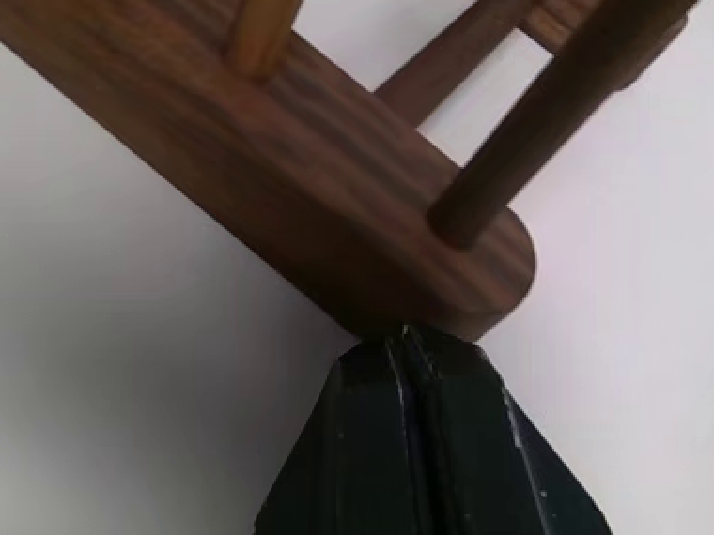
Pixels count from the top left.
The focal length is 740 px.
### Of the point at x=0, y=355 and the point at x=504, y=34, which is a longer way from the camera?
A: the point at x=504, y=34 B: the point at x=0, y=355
A: the point at x=504, y=34

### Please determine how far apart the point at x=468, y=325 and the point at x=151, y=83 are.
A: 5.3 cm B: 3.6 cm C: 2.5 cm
A: 5.3 cm

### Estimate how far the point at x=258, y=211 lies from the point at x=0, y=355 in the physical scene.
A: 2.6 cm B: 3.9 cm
B: 3.9 cm

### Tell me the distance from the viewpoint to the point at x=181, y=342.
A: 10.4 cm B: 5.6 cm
A: 10.4 cm

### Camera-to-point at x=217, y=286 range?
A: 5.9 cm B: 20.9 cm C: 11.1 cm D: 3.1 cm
C: 11.1 cm

